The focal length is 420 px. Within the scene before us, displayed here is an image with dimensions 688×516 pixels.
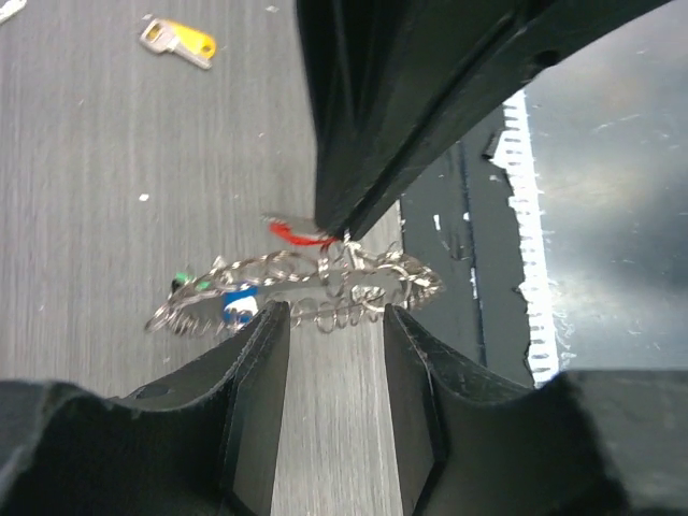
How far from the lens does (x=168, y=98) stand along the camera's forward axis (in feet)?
1.016

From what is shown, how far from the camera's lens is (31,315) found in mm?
268

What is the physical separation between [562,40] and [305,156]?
250mm

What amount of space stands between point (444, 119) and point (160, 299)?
0.243 metres

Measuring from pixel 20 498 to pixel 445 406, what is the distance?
5.5 cm

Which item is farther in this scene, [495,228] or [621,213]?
[621,213]

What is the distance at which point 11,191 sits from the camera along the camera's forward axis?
27.7 cm

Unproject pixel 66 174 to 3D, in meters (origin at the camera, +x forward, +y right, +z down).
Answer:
(0.286, -0.191, -0.059)

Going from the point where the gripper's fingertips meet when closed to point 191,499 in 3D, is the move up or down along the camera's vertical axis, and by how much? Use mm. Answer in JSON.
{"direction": "down", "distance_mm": 16}

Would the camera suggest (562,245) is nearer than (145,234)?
No

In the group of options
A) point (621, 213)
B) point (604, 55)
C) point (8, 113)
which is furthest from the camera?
point (604, 55)

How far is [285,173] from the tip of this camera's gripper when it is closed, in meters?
0.195

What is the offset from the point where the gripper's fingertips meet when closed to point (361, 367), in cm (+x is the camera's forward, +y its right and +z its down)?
(16.0, 1.6, 6.0)

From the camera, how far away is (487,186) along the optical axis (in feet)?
1.167

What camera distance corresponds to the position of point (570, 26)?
0.281ft

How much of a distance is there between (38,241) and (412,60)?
0.940 ft

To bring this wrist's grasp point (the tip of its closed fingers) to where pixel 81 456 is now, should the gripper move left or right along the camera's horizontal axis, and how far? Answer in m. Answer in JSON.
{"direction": "left", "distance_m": 0.019}

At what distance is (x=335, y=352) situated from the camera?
30.6 cm

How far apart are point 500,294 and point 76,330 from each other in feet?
1.014

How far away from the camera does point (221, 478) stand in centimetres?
6.6

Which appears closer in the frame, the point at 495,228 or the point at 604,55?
the point at 495,228

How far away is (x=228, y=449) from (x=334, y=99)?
105 millimetres

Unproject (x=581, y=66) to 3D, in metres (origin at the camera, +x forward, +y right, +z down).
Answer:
(0.401, 0.227, -0.186)

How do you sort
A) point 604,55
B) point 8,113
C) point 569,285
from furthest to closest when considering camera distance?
point 604,55
point 569,285
point 8,113

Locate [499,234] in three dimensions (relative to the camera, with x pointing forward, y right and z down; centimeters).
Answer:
(35.1, 12.8, -2.1)

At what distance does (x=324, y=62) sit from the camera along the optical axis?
0.132 metres

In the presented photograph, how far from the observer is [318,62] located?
0.132 meters
